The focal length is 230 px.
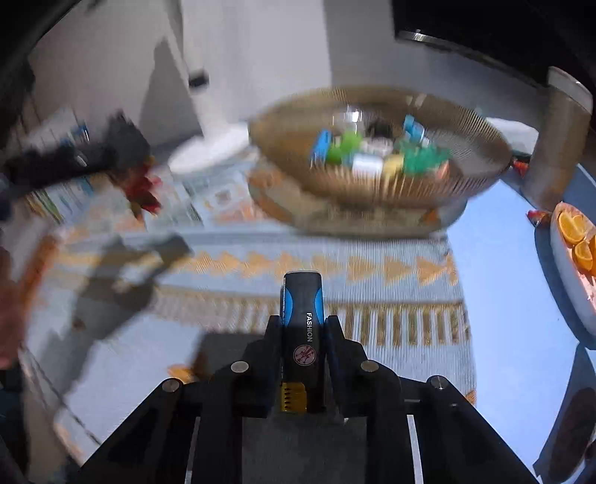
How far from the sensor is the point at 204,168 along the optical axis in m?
0.284

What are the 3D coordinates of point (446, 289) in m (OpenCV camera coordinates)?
(0.103, 0.018, 0.138)

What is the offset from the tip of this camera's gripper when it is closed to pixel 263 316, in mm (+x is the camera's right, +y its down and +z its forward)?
(-26, -1, 21)

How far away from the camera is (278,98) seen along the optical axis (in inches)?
13.19

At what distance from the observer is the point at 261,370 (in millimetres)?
76

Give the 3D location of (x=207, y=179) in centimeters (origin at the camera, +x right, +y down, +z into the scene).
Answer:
(-12.8, -11.7, 28.3)

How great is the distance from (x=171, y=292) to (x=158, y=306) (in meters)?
0.018

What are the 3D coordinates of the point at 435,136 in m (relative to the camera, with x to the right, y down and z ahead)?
(0.185, -0.175, 0.239)

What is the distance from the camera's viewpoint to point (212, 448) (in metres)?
0.040

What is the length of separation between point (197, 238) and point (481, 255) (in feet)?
0.858

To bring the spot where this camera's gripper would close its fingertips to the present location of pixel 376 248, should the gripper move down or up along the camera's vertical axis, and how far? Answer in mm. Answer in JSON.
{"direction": "up", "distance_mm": 48}

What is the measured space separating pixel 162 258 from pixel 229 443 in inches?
8.12

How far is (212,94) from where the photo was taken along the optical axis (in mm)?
279

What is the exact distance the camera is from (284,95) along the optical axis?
0.328m

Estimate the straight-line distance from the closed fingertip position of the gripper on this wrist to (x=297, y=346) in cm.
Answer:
2.7

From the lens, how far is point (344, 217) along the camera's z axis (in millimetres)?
195

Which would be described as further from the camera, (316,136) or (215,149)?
(215,149)

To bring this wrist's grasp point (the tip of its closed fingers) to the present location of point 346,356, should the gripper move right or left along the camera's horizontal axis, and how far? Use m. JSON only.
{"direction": "right", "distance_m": 0.017}

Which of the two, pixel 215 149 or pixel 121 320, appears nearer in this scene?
pixel 121 320

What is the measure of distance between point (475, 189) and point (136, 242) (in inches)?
13.32

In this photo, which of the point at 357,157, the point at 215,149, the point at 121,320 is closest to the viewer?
the point at 121,320

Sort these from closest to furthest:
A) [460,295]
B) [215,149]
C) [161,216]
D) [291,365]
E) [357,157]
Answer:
[291,365] < [460,295] < [357,157] < [161,216] < [215,149]

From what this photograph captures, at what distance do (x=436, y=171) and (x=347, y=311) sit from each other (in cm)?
14.9

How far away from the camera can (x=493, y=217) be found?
0.171m

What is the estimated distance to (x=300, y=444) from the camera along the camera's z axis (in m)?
0.098

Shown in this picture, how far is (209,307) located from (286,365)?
0.088 m
